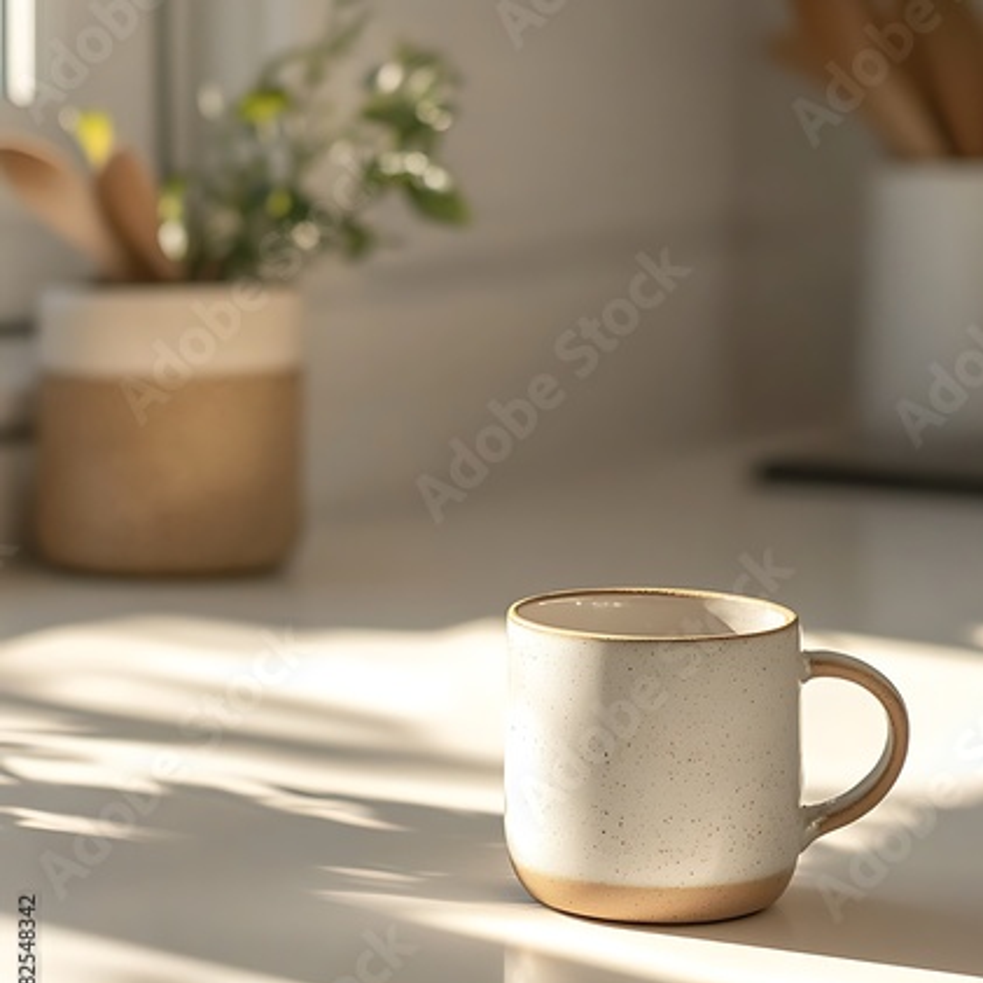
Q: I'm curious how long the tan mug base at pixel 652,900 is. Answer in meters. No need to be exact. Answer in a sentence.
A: Measured along its longest side, the tan mug base at pixel 652,900 is about 0.08 meters.
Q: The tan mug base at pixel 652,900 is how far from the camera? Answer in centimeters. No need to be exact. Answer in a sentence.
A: The tan mug base at pixel 652,900 appears at a camera distance of 111 centimeters.
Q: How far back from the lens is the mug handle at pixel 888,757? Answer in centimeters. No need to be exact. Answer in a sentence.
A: The mug handle at pixel 888,757 sits 115 centimeters from the camera.
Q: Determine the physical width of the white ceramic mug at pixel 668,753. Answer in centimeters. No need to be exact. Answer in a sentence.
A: To fit around the white ceramic mug at pixel 668,753, the fingers should spread 10 centimeters.
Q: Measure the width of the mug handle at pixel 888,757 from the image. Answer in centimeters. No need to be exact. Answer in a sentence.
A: To grasp the mug handle at pixel 888,757, the gripper must open about 4 centimeters.
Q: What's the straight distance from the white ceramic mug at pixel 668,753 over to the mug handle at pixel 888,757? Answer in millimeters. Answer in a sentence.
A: The vector from the white ceramic mug at pixel 668,753 to the mug handle at pixel 888,757 has a length of 85 millimeters.
